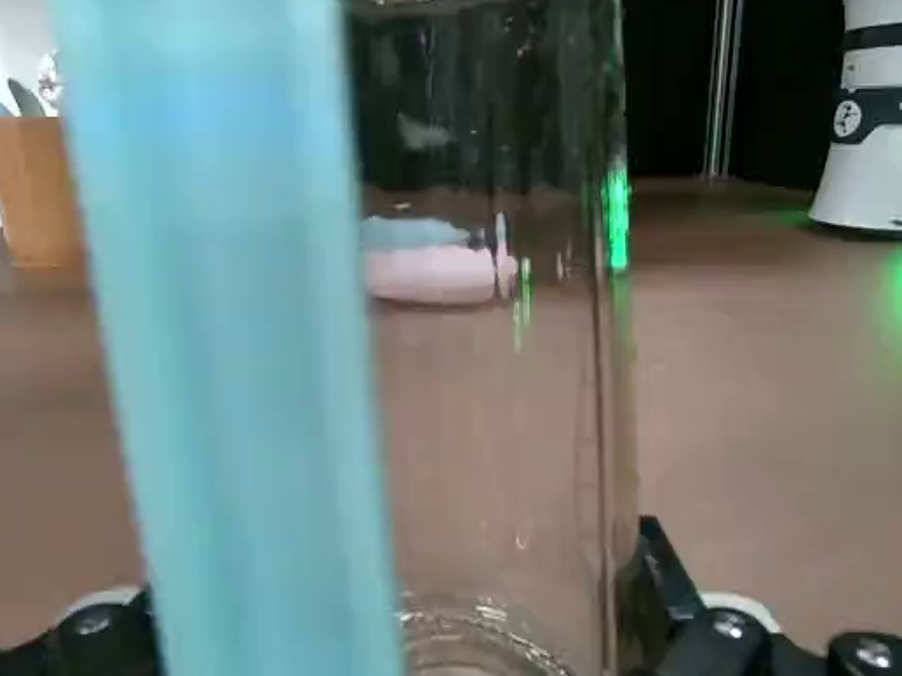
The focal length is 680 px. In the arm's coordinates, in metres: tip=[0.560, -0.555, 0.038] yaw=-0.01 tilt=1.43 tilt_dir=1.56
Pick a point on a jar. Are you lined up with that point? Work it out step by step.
Jar: at (488, 316)
Where the gripper would land if lowered vertically: (444, 666)
Offset right in the picture ≈ 0.013 m
Offset up in the picture ≈ -0.032 m (as if seen from straight overhead; perspective puts the point's pixel above the landing spot)
Picture right, in the arm's axes = (cos(yaw), sin(yaw)) = (cos(-0.01), sin(-0.01)) = (1.000, -0.010)
Picture up, in the arm's axes = (-sin(yaw), cos(yaw)) = (0.010, 1.000)
Move = offset right · picture right + offset up · picture up = 0.013 · (1.000, -0.010) + (-0.032) · (0.010, 1.000) = (0.013, -0.032) m
Goal = tip + move = (0.560, -0.555) + (0.013, -0.032) = (0.573, -0.587) m
Distance to move = √(0.013² + (-0.032)²) = 0.035 m
Lined up (within 0.02 m)? 0.035 ≥ 0.02, so no
